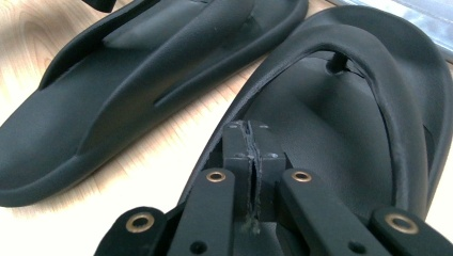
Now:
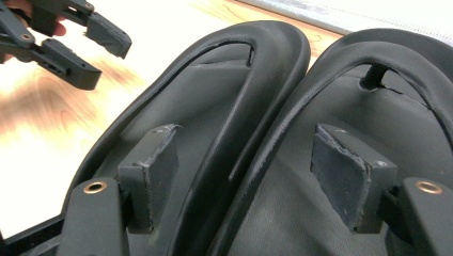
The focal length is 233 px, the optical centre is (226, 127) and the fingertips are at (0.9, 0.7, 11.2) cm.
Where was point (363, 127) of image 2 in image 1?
[324, 112]
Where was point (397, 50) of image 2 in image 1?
[359, 37]
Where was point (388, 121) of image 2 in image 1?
[348, 106]
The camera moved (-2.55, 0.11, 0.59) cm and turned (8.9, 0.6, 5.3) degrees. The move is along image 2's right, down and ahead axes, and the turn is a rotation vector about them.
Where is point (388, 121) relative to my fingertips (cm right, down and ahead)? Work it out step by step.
Match in image 1: (348, 106)
Lens distortion: small
With the camera's turn undone = (348, 106) rotated by (-8.9, -0.6, -5.3) degrees = (343, 131)
Disparity in x = 343 − 388 = -45 px
Pixels from centre = 343 − 226 = 117 px
Depth = (focal length × move right − pixels from centre × move ahead) / disparity = (233 × (-2.55) − 117 × 0.59) / (-45) = (-594.15 − 69.03) / (-45) = -663.18 / (-45) = 14.7 cm
Right of the camera = (x − centre x) × depth / focal length = (388 − 226) × 14.7 / 233 = 10.2 cm
Down from the camera = (y − centre y) × depth / focal length = (121 − 127) × 14.7 / 233 = -0.4 cm
Offset = (right, down, depth) − fingertips = (10.2, -0.4, 14.7) − (0.9, 0.7, 11.2) = (9.3, -1.1, 3.5) cm
Would the fingertips close on that exact spot? no
